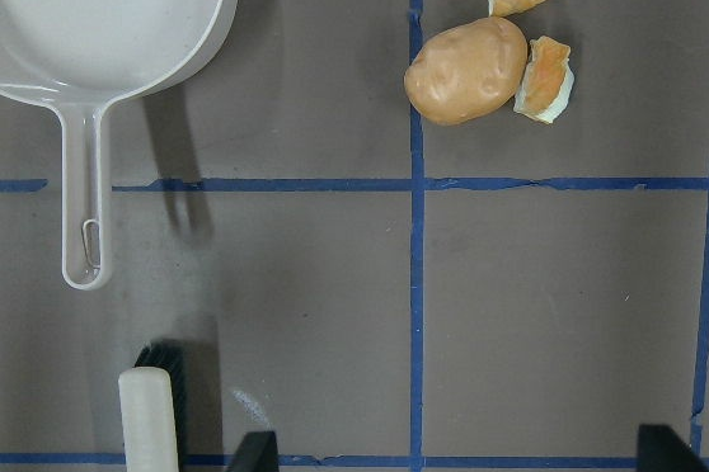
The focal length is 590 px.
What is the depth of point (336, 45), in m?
0.461
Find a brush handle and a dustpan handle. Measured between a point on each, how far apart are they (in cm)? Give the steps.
Brush handle: pixel (145, 388), depth ~ 44.5 cm
Dustpan handle: pixel (85, 147), depth ~ 40.5 cm
Difference in the image plane ~ 17.8 cm
Depth difference = 44.5 - 40.5 = 4.0 cm
Total distance = sqrt(difference in the image plane**2 + depth difference**2) = sqrt(17.8**2 + 4.0**2) = 18.2 cm
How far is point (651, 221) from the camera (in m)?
0.477
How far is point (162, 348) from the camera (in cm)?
49.8
